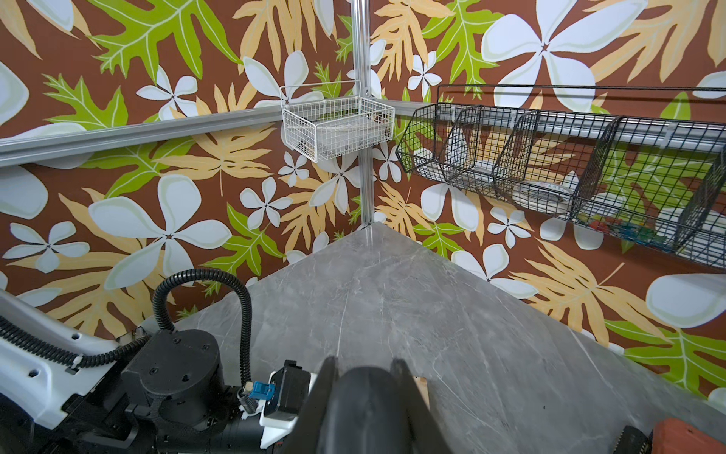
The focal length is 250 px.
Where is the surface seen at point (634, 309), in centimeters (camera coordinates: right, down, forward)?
(51.7, 14.7, 48.1)

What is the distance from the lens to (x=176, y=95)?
0.51 metres

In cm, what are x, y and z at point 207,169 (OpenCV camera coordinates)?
(-35.9, -12.5, 59.4)

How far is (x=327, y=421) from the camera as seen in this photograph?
0.07m

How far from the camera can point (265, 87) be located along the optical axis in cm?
61.5

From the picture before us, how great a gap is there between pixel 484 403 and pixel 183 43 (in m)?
0.83

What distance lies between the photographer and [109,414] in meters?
0.23

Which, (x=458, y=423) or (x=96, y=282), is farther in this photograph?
(x=96, y=282)

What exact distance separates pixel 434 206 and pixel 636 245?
41.9 cm

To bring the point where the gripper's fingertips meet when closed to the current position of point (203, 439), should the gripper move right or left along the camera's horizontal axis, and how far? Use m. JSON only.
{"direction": "left", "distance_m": 0.151}

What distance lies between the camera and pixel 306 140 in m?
0.61

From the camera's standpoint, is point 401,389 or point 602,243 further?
point 602,243

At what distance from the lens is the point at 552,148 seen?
48.6cm

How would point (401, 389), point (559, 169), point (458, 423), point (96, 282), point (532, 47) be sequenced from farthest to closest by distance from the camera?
point (96, 282) → point (559, 169) → point (532, 47) → point (458, 423) → point (401, 389)

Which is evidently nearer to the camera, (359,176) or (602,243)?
(602,243)

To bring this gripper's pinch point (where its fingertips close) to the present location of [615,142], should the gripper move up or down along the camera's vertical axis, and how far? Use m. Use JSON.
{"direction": "up", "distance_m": 0.174}

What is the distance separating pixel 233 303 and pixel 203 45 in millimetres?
552

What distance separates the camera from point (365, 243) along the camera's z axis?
2.824 feet

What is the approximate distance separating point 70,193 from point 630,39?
3.095ft

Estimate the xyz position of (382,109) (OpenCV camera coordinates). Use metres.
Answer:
(0.059, -0.311, 0.725)

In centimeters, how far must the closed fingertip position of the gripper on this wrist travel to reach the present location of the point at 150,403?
23.3

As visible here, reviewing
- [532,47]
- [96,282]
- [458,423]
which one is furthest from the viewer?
[96,282]

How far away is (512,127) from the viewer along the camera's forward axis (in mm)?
496

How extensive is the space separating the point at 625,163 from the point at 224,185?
802 millimetres

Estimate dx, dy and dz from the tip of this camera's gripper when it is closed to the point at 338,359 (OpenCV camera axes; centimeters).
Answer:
(-4.8, 20.4, 42.8)

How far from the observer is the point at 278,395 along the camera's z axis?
0.25 m

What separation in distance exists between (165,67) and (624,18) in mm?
765
